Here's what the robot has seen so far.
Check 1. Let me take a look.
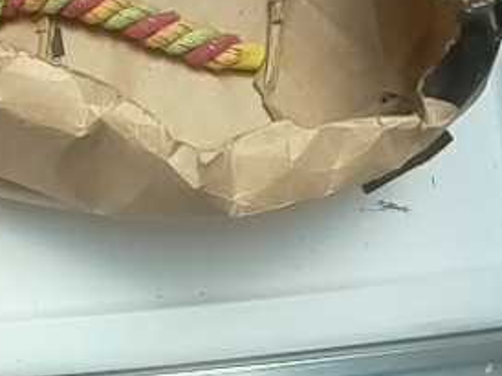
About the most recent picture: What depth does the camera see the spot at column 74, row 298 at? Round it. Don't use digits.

twenty-seven centimetres

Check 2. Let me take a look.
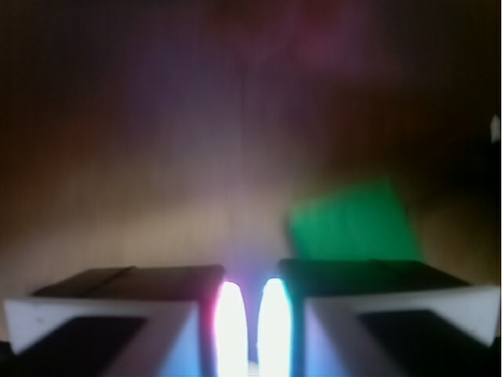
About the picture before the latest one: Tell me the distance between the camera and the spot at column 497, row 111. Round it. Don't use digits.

thirty-three centimetres

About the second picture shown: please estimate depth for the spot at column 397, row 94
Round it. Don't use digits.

nine centimetres

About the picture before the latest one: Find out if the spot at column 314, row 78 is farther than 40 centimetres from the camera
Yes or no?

no

